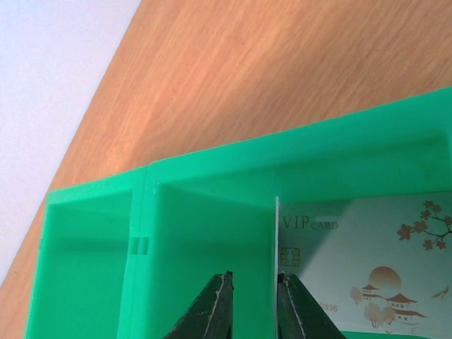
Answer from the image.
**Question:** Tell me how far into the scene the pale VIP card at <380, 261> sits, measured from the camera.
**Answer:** It's roughly 13.3 centimetres from the lens.

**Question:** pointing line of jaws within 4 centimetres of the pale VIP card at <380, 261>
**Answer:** no

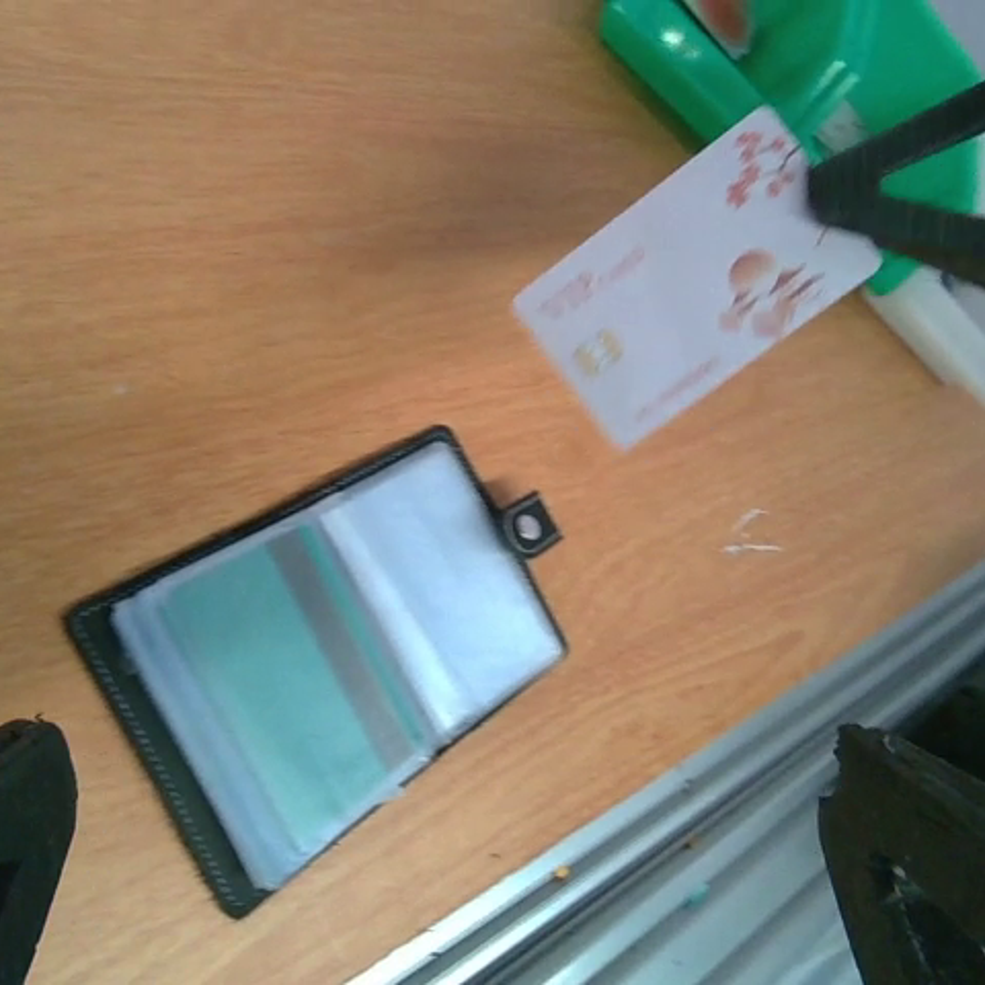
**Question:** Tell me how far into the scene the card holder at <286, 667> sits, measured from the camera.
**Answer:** It's roughly 25.1 centimetres from the lens.

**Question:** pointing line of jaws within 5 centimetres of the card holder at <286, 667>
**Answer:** no

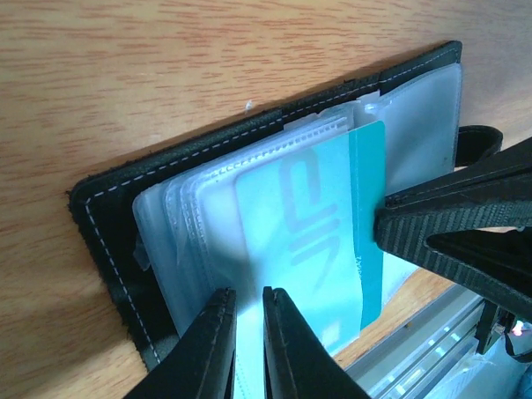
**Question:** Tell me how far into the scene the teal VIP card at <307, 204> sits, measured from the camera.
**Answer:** It's roughly 10.1 centimetres from the lens.

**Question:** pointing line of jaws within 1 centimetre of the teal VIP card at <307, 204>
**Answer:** no

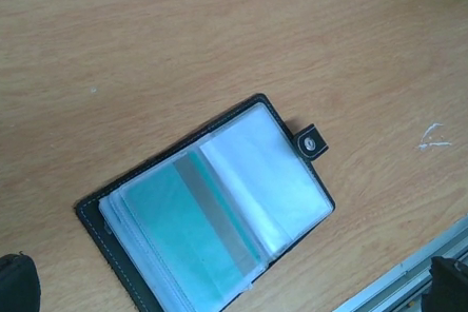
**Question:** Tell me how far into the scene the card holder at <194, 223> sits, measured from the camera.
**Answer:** It's roughly 25.4 centimetres from the lens.

